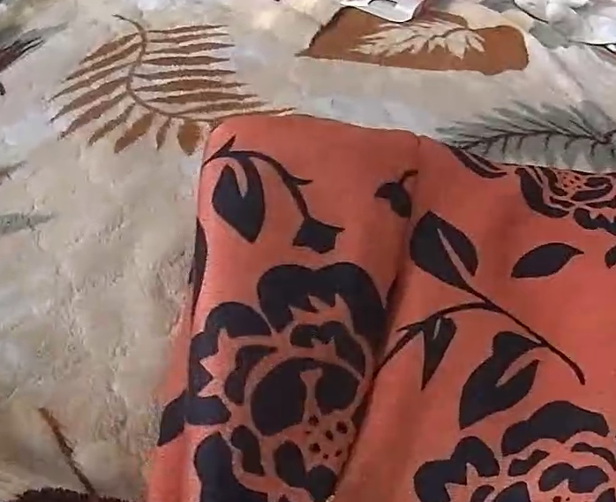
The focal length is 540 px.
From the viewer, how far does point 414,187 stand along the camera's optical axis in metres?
0.149

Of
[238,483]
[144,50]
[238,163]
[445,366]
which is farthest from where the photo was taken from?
[144,50]

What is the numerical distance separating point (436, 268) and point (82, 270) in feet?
0.442

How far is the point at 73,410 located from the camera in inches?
6.13

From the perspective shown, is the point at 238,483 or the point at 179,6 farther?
the point at 179,6

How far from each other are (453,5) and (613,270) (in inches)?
13.27

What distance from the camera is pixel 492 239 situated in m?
0.143

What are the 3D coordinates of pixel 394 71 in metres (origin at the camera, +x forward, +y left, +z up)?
(0.315, -0.053, 0.111)

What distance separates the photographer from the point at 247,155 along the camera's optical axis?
0.456 ft

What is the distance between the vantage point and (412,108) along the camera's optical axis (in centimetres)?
28.7

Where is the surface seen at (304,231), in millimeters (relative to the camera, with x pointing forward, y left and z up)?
(125, 1, 5)

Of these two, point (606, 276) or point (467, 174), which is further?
point (467, 174)

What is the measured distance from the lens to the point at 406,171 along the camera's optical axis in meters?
0.152

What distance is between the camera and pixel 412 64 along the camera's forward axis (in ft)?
1.056

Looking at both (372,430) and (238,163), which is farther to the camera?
(238,163)

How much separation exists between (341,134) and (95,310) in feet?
0.347

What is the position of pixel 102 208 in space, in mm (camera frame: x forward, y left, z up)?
(221, 87, 21)

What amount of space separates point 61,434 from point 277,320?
0.301 ft

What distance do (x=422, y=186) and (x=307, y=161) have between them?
0.034m

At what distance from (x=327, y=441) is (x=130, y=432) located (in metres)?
0.083

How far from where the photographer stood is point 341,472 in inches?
3.70

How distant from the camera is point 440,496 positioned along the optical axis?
0.094m

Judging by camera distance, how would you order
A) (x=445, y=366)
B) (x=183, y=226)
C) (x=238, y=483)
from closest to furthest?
(x=238, y=483) < (x=445, y=366) < (x=183, y=226)
